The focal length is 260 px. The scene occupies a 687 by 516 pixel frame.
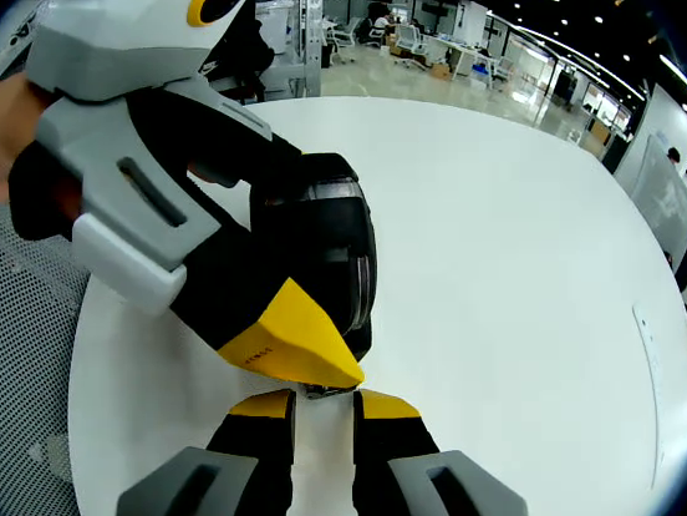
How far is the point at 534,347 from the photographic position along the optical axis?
0.141 metres

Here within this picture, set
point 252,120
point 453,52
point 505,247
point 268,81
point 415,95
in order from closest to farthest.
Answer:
point 252,120 → point 505,247 → point 268,81 → point 415,95 → point 453,52

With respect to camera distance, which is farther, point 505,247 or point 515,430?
point 505,247

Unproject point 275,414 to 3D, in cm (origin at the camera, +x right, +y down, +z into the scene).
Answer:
(-2.4, 5.6, 8.0)

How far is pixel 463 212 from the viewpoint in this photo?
0.680ft

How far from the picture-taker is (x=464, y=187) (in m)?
0.228

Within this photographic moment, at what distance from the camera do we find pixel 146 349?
0.405 feet

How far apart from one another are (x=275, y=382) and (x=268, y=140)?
0.424 feet

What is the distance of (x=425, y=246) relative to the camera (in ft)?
0.600

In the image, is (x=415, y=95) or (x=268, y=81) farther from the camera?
(x=415, y=95)

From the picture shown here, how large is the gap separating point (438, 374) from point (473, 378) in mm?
24

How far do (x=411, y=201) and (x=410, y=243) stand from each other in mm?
45

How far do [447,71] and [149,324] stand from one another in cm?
419.8

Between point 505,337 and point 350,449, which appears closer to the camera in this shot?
point 350,449

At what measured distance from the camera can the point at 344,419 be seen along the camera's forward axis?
0.385 feet

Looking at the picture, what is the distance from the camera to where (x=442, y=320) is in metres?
0.151

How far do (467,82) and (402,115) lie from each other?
3931mm

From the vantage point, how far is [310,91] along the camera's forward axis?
836 mm

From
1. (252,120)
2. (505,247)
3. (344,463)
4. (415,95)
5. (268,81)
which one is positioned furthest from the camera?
(415,95)

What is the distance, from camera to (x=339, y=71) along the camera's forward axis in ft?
8.342

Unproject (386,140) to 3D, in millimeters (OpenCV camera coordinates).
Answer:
(49, -130, 269)

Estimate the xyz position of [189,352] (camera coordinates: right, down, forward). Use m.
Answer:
(-0.089, 0.055, 0.128)

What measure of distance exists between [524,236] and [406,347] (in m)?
0.159
